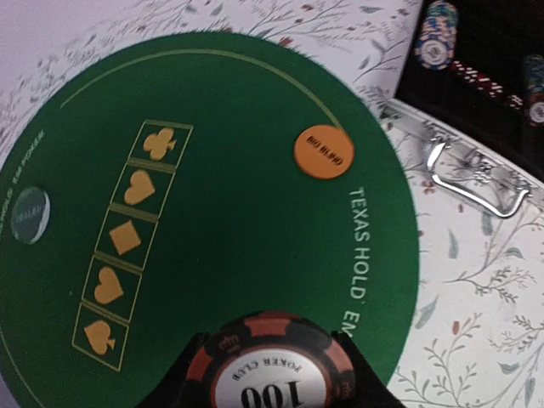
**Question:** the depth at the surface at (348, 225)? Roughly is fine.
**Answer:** 21 cm

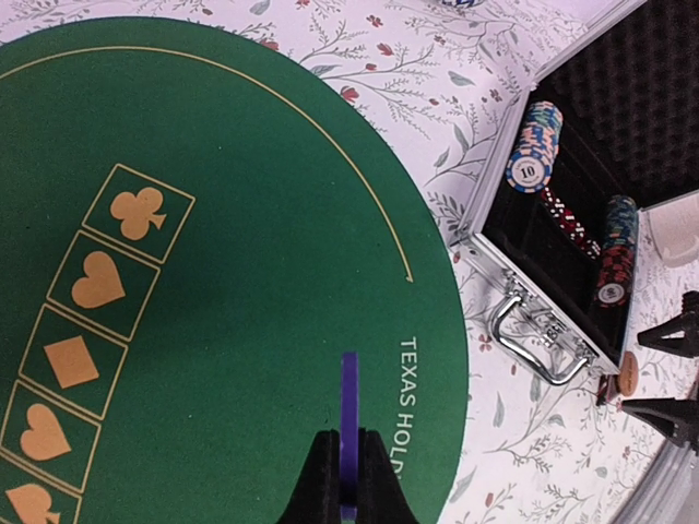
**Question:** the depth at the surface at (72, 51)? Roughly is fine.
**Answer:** 19 cm

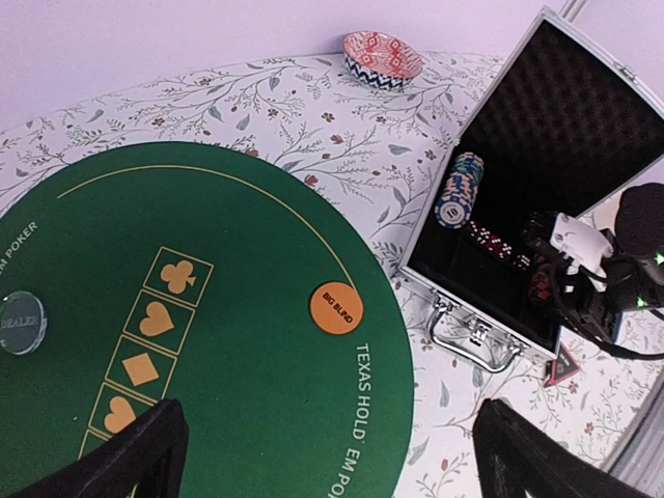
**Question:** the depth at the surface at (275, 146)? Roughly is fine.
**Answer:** 39 cm

